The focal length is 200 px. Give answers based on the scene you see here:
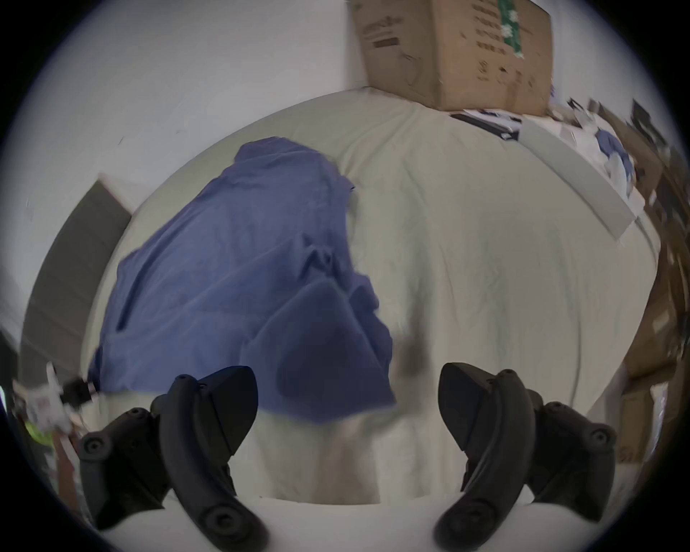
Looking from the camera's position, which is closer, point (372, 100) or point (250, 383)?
point (250, 383)

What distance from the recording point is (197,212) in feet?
1.029

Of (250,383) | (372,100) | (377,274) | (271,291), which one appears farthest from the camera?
(372,100)

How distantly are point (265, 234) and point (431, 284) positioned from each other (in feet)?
0.638

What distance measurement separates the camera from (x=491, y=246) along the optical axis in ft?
0.529

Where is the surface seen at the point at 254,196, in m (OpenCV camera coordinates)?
(-0.138, -0.123, 0.279)

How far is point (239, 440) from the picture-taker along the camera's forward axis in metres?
0.068

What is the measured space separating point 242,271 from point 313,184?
145 millimetres

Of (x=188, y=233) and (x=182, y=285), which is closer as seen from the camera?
(x=182, y=285)

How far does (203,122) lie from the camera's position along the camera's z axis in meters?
0.629

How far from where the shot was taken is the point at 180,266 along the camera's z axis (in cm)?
25.2

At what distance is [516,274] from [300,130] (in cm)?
53.4

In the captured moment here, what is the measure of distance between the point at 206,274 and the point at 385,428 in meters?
0.269

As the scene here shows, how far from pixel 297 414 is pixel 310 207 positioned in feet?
0.706

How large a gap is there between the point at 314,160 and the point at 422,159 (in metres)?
0.162

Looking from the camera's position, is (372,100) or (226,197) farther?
(372,100)

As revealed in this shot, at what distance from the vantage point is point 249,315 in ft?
0.641

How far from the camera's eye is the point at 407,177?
233 mm

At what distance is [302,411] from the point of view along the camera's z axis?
133 mm

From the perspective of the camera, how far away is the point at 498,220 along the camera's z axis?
6.83 inches

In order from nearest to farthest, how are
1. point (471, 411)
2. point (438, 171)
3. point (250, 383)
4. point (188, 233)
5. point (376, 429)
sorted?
point (471, 411), point (250, 383), point (376, 429), point (438, 171), point (188, 233)

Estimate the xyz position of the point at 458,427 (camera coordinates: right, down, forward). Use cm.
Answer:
(5.1, 6.8, 6.6)

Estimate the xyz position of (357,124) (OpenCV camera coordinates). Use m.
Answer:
(0.027, -0.329, 0.366)
